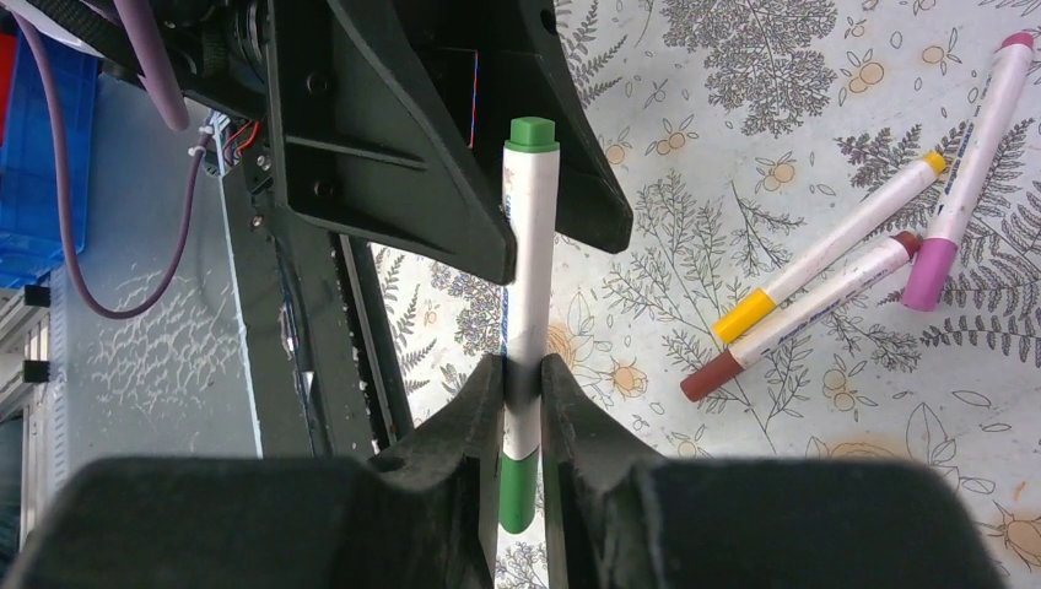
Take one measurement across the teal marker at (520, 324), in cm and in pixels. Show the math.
True span ≈ 1.1 cm
Opposite edges: (503, 324), (547, 326)
Apparent span = √((547 − 503)² + (326 − 324)²) = 44 px
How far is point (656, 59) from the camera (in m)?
0.314
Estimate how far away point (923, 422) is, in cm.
22.4
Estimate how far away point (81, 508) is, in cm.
3.2
